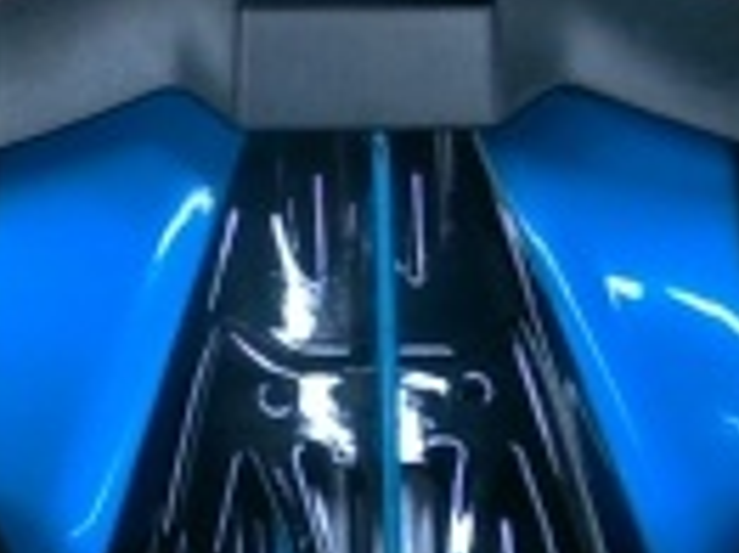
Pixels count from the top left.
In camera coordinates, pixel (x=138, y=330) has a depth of 7.5 centimetres.
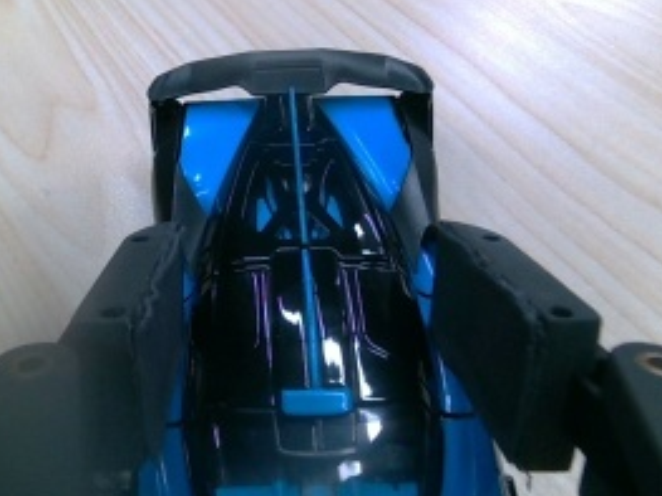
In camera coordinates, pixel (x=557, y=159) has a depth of 16.6 centimetres.
